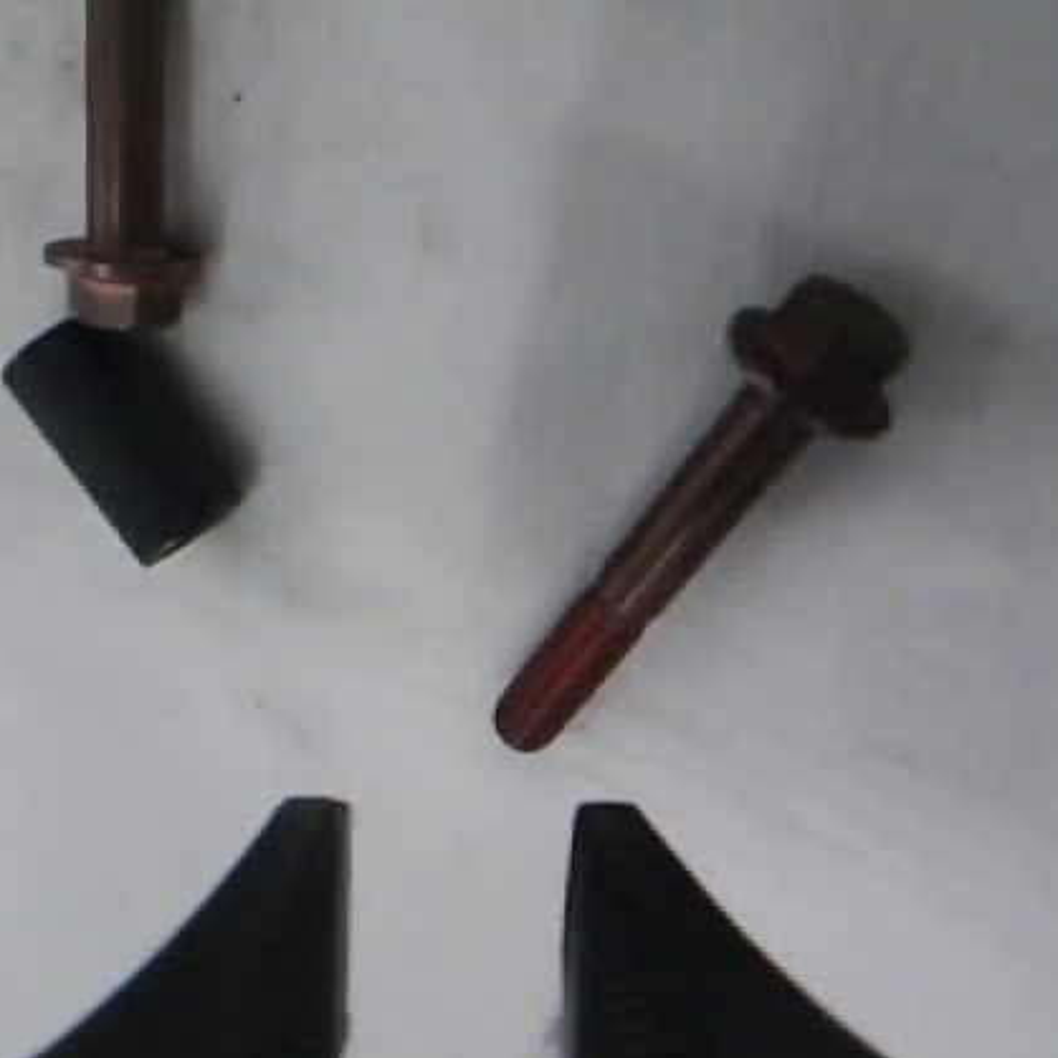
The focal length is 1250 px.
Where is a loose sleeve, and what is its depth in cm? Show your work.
Pixel: (127, 444)
Opposite edges: (56, 325), (209, 527)
Size in pixels = sqrt((209 - 56)^2 + (527 - 325)^2) = 253 px
Real size: about 3.3 cm
Distance from the camera = focal length * real size / size in pixels = 1250 * 3.3 / 253 = 16.3 cm
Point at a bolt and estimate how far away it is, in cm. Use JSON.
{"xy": [697, 520], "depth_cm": 14.2}
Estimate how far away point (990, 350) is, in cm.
13.4
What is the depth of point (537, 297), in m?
0.151
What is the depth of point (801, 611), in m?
0.154
